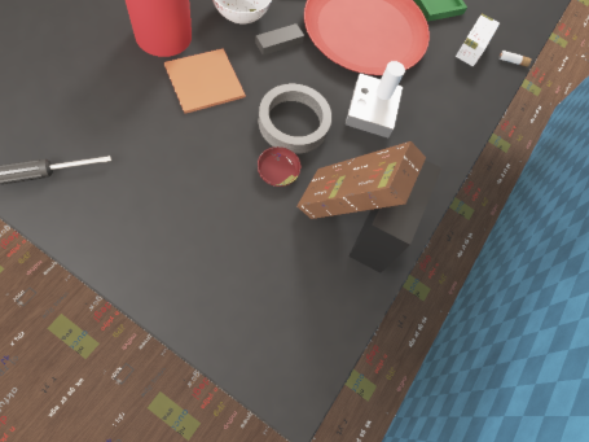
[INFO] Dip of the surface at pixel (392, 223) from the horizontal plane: 0 deg
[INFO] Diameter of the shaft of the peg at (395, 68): 2.5 cm
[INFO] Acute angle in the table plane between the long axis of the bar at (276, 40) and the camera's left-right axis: 28 deg
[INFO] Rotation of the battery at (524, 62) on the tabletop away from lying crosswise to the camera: 12 deg
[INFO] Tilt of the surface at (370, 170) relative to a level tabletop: 60 deg
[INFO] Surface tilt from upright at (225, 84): 90 deg
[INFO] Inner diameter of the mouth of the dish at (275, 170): 5.5 cm
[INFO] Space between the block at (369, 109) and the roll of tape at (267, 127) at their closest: 2.5 cm
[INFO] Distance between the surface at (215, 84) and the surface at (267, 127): 10.8 cm
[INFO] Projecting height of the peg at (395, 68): 5.4 cm
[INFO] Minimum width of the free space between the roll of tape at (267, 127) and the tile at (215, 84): 3.0 cm
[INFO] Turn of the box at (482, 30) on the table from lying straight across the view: 58 deg
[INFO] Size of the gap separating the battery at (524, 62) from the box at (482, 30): 2.8 cm
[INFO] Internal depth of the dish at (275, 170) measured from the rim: 1.1 cm
